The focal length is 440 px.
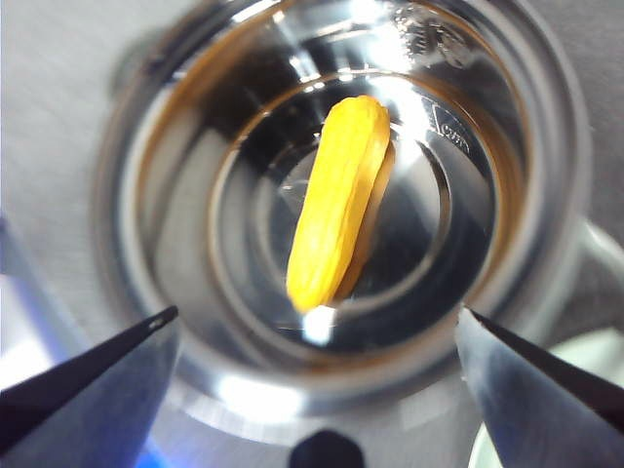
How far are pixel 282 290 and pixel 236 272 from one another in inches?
1.41

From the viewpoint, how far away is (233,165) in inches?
12.69

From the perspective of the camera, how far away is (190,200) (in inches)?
11.82

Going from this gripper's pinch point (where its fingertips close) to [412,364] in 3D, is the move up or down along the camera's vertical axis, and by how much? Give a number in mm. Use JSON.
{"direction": "down", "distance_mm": 25}

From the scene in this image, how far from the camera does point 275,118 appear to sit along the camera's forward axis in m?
0.319

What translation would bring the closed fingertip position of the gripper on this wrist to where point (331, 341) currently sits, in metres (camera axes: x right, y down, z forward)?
(0.008, 0.050, 0.172)

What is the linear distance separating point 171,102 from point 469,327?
221 mm

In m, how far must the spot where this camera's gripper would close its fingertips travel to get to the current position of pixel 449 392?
0.071

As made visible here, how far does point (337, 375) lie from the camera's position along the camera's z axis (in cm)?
18.3

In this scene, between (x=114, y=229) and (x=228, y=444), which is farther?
(x=228, y=444)

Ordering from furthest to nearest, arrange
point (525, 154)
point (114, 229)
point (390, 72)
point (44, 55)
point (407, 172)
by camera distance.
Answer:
point (44, 55) > point (407, 172) > point (390, 72) > point (114, 229) > point (525, 154)

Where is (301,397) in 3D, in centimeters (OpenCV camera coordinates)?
(-0.7, 6.7, 18.0)

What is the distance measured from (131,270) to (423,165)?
0.668ft

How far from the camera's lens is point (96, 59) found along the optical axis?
1.526ft

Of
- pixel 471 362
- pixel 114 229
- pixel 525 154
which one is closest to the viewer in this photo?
pixel 471 362

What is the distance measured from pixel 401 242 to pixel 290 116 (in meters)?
0.122

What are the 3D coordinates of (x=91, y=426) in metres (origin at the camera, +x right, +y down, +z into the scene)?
(-0.044, 0.038, 0.086)

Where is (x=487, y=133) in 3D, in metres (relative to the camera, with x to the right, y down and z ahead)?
(0.098, -0.058, 0.258)

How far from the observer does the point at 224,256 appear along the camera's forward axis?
1.045ft

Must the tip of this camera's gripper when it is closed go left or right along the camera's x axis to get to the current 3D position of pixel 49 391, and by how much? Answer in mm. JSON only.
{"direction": "left", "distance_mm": 50}

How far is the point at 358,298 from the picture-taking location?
30.5 centimetres

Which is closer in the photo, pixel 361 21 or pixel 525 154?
pixel 525 154

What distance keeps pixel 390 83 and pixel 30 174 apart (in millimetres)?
374

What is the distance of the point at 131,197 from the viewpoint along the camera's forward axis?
246 millimetres

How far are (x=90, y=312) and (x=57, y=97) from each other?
0.792 feet

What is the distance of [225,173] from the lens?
0.321 meters

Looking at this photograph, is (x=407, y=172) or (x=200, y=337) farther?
(x=407, y=172)
